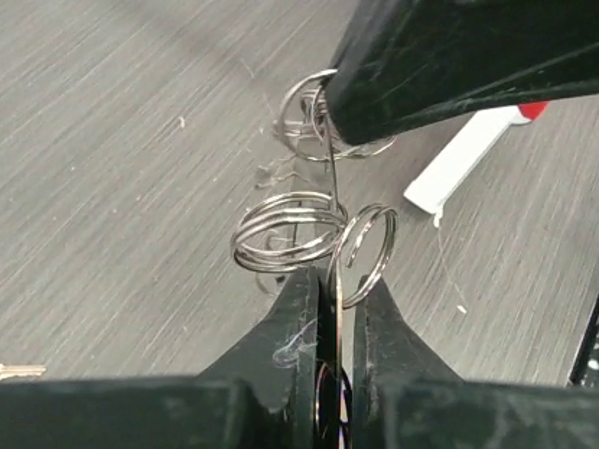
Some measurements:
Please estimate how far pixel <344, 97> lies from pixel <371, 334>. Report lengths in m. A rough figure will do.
~0.05 metres
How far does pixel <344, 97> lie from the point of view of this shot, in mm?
~109 millimetres
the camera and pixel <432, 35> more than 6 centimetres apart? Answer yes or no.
yes
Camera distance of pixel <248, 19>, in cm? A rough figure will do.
~60 centimetres
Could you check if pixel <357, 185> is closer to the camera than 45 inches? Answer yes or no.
yes
